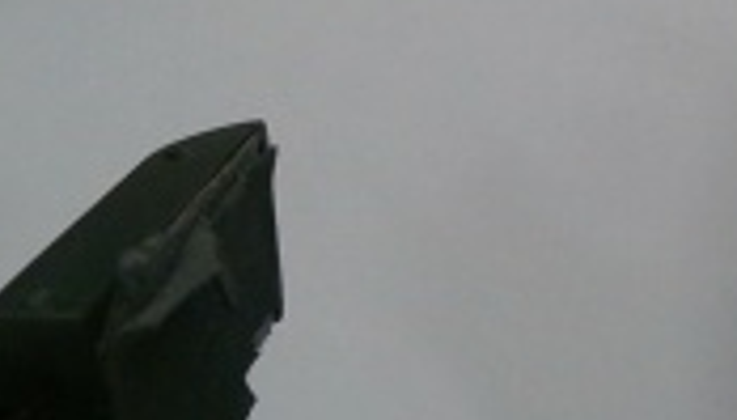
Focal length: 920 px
I'd like to know the distance between the point at x=442, y=188 and the point at x=137, y=19. I need it in inches. Roughly is fine. Around 5 inches
How far does the camera sit from the point at x=260, y=379, in inches? Roughly is fine. Around 9 inches
What's the depth of the point at x=302, y=74 in this frame, in inches? Roughly is fine. Around 11 inches
How much distance lies between the point at x=302, y=74 and the point at x=565, y=150, point to point, in inches? Roughly is fine. Around 3 inches
depth from camera for the point at x=565, y=150
I need it in inches. Roughly is fine. Around 9 inches
Distance of the point at x=91, y=316 from the lens, in inches? Roughly is fine. Around 3 inches
The point at x=112, y=239 and the point at x=137, y=19: which of them is farther from the lens? The point at x=137, y=19
